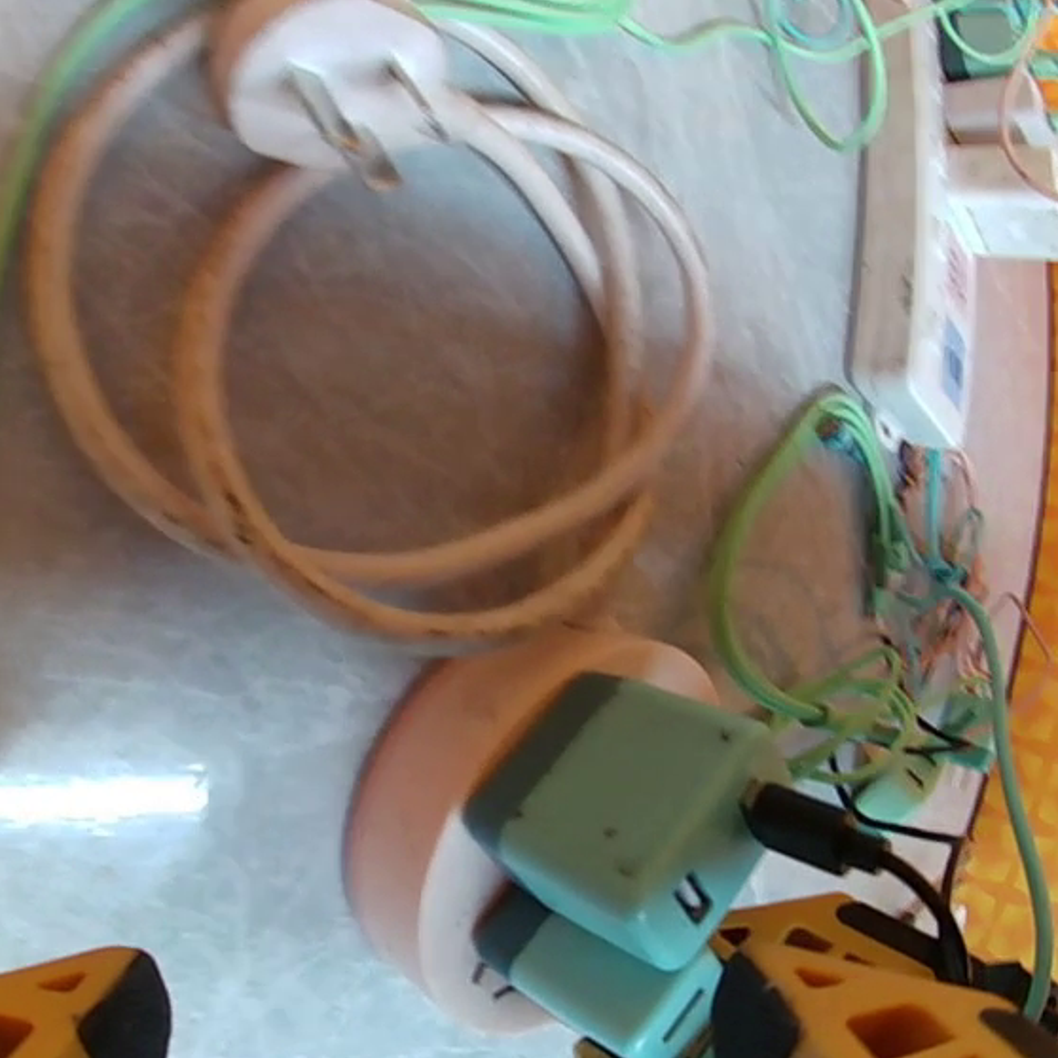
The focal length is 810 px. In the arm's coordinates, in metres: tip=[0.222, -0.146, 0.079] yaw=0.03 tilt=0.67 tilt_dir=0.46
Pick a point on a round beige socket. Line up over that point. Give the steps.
Round beige socket: pixel (421, 869)
Spot straight below the gripper: (221, 776)
Error right in the picture ≈ 0.029 m
Error up in the picture ≈ -0.017 m
Picture right, in the arm's axes = (cos(yaw), sin(yaw)) = (cos(0.03), sin(0.03)) = (1.000, 0.030)
Picture up, in the arm's axes = (-sin(yaw), cos(yaw)) = (-0.030, 1.000)
Move = error right · picture right + error up · picture up = 0.029 · (1.000, 0.030) + (-0.017) · (-0.030, 1.000) = (0.030, -0.016) m
Target = tip + move = (0.222, -0.146) + (0.030, -0.016) = (0.252, -0.162) m
Length of the move = √(0.030² + (-0.016)²) = 0.034 m
Lined up before moving (within 0.02 m)? 0.034 ≥ 0.02, so no
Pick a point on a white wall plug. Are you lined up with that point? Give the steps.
White wall plug: pixel (327, 82)
Spot straight below the gripper: (221, 776)
Error right in the picture ≈ 0.010 m
Error up in the picture ≈ 0.120 m
Picture right, in the arm's axes = (cos(yaw), sin(yaw)) = (cos(0.03), sin(0.03)) = (1.000, 0.030)
Picture up, in the arm's axes = (-sin(yaw), cos(yaw)) = (-0.030, 1.000)
Move = error right · picture right + error up · picture up = 0.010 · (1.000, 0.030) + 0.120 · (-0.030, 1.000) = (0.006, 0.120) m
Target = tip + move = (0.222, -0.146) + (0.006, 0.120) = (0.228, -0.026) m
Length of the move = √(0.006² + 0.120²) = 0.120 m
Lined up (within 0.02 m)? 0.120 ≥ 0.02, so no
